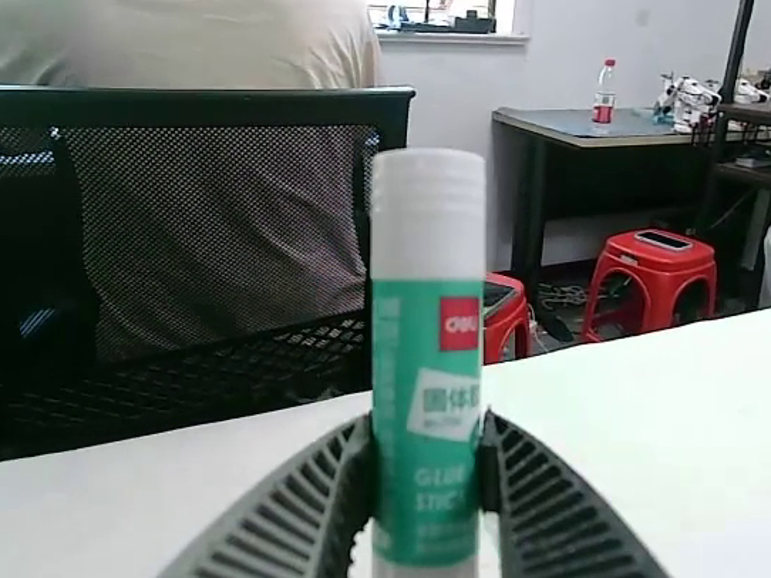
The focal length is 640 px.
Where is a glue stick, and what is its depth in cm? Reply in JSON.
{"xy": [427, 254], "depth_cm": 11.8}
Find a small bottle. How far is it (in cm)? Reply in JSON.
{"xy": [605, 101], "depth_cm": 204.9}
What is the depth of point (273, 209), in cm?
72.5
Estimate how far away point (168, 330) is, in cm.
75.7
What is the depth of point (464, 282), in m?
0.121
